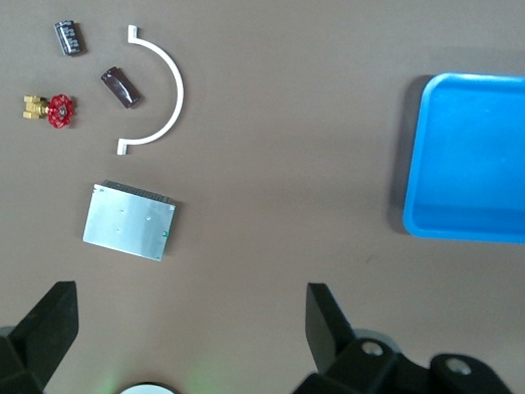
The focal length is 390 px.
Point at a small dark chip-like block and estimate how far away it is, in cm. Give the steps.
Pixel: (113, 77)
Endpoints: (107, 70), (134, 102)
Span in pixels = sqrt((134 - 107)^2 + (102 - 70)^2) = 42 px
True span: about 6.3 cm
Distance = focal length * true span / span in pixels = 390 * 6.3 / 42 = 58.5 cm
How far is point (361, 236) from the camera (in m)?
0.660
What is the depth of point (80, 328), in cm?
69.1
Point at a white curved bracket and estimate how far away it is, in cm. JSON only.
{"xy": [122, 147], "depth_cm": 60.9}
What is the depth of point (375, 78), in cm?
61.2
